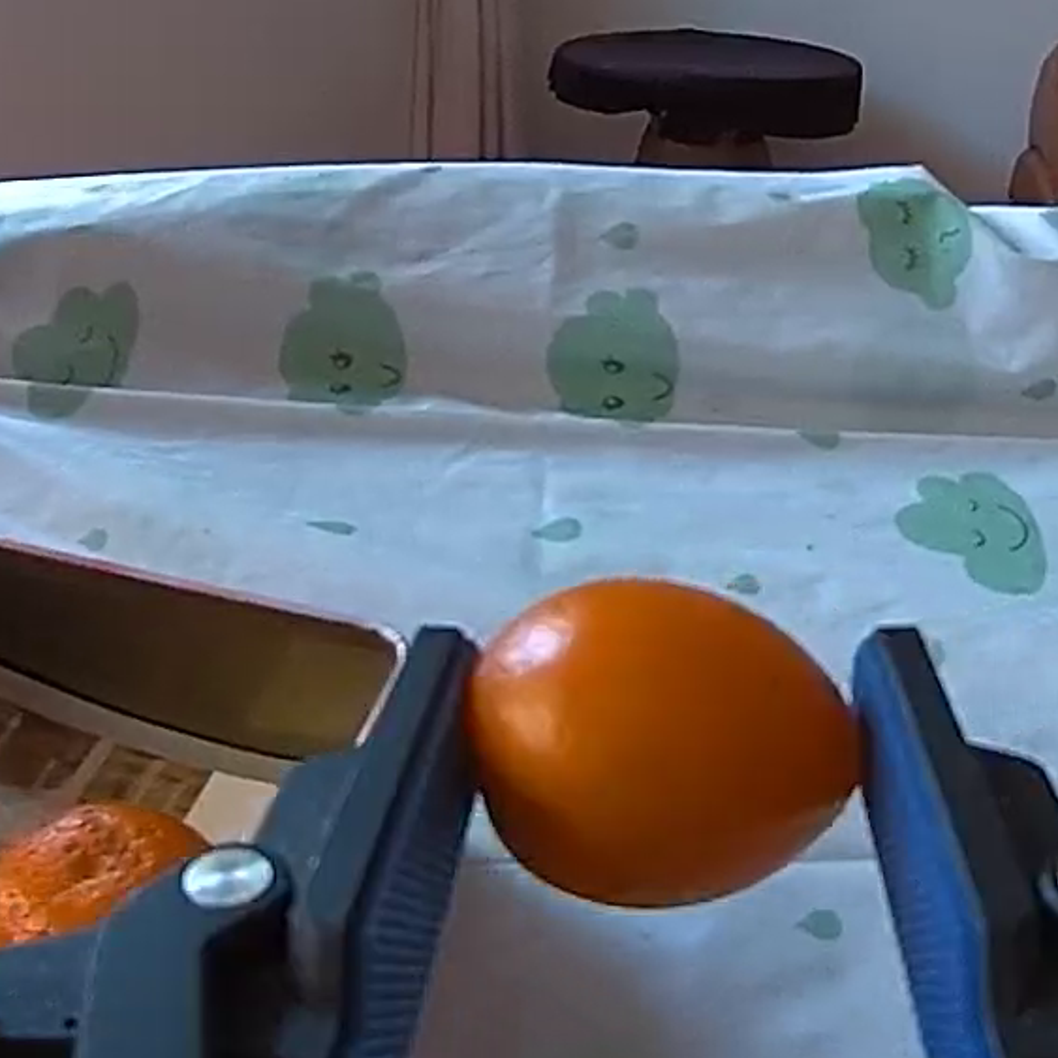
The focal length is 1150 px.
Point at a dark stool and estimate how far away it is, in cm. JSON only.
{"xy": [713, 96], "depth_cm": 198.9}
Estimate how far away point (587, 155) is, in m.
2.42
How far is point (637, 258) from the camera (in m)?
0.40
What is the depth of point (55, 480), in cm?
30.8
